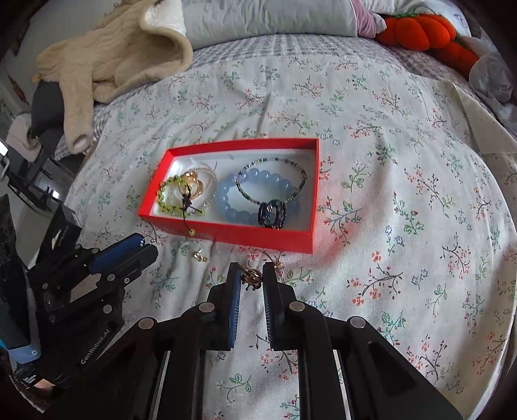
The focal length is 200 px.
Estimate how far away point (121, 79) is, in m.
0.558
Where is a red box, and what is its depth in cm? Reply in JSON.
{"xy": [284, 239], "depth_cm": 15.6}
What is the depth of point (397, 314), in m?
0.134
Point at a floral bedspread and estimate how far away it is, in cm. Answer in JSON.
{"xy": [415, 247], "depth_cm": 15.3}
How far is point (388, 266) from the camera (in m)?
0.157
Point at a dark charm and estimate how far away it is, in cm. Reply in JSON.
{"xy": [271, 213], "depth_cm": 14.8}
